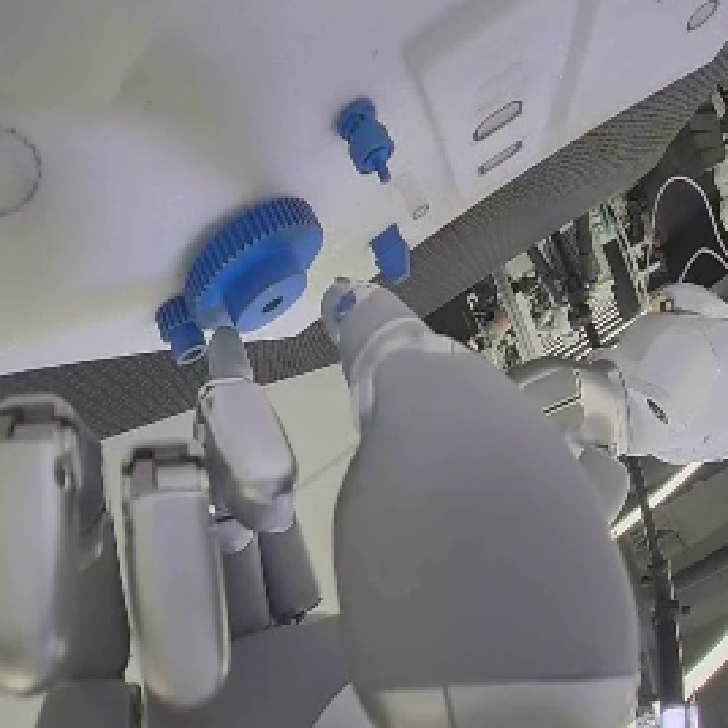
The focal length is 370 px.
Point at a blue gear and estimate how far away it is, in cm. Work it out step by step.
Location: (251, 270)
Edges: (198, 323), (312, 210)
Span in the image = √((312 - 198)² + (323 - 210)²) = 161 px
Real span ≈ 5.7 cm
Distance from the camera = focal length · real span / span in the image = 370 · 5.7 / 161 = 13.1 cm
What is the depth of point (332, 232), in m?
0.168
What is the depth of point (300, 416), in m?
1.224
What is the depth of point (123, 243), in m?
0.098
